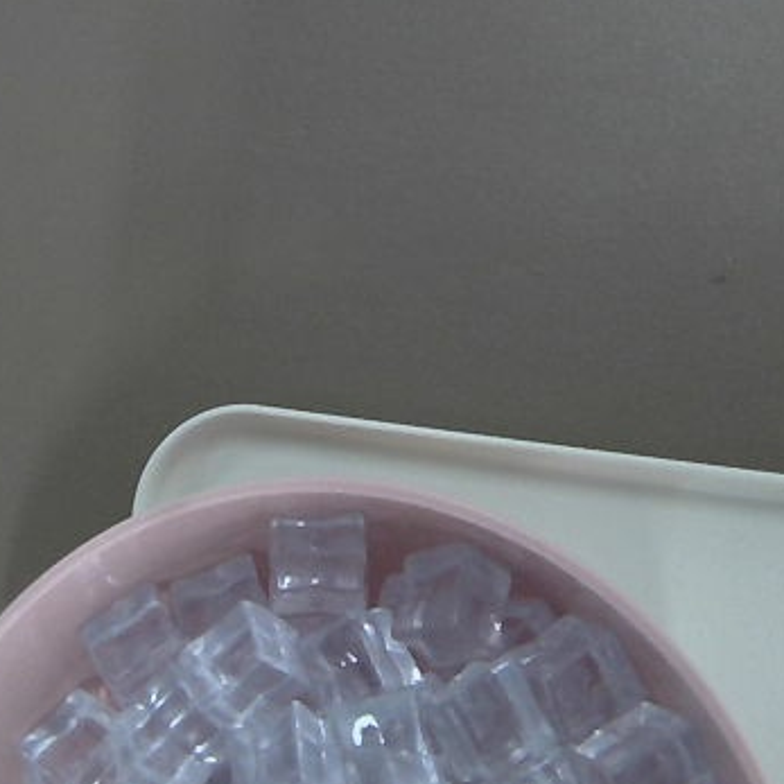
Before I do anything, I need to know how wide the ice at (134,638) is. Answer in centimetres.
2.3 centimetres or so.

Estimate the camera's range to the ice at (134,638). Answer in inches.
The camera is 10.8 inches from the ice at (134,638).

